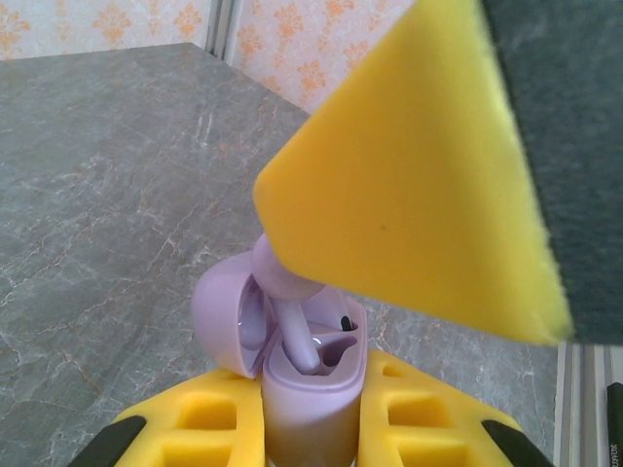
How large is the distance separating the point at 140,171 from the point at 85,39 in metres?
0.281

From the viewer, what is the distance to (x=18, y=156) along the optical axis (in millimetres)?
354

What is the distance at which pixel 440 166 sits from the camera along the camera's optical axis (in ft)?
0.119

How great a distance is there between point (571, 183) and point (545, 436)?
37.9cm

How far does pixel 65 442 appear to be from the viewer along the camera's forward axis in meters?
0.212

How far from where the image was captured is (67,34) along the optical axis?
505 millimetres

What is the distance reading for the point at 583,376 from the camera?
0.396 metres

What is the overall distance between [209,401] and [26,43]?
0.585 meters

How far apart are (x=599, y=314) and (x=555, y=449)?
14.65 inches

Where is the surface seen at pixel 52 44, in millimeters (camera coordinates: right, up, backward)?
(-333, 248, -495)

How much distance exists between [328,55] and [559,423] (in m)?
0.577

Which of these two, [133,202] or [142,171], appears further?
[142,171]

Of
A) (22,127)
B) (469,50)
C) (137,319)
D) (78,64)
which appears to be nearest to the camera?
(469,50)

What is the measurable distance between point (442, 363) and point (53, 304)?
0.315 m

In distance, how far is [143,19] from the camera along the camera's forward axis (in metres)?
0.583

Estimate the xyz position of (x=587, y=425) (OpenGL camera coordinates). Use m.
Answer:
(0.259, -0.177, -0.350)

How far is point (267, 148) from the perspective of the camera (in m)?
0.504

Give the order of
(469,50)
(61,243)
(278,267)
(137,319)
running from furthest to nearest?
(61,243), (137,319), (278,267), (469,50)

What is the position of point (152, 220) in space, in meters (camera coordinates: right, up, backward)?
(-0.142, 0.013, -0.351)

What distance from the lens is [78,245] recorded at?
12.01 inches

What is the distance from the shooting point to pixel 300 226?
5.4 centimetres

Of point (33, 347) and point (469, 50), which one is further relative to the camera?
point (33, 347)

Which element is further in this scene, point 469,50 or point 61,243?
point 61,243
